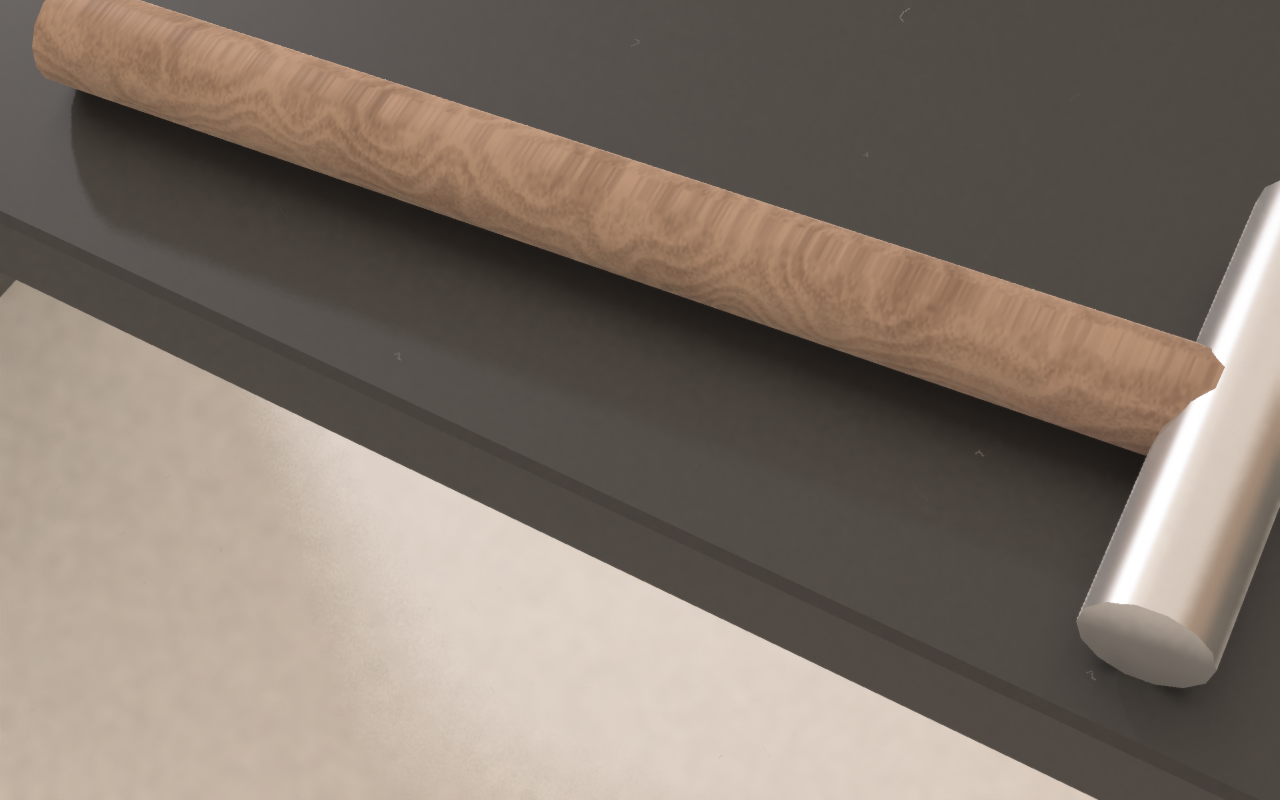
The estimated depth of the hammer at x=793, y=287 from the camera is 45.4 cm.
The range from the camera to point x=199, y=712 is 139.6 cm.
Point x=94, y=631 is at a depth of 143.6 cm.
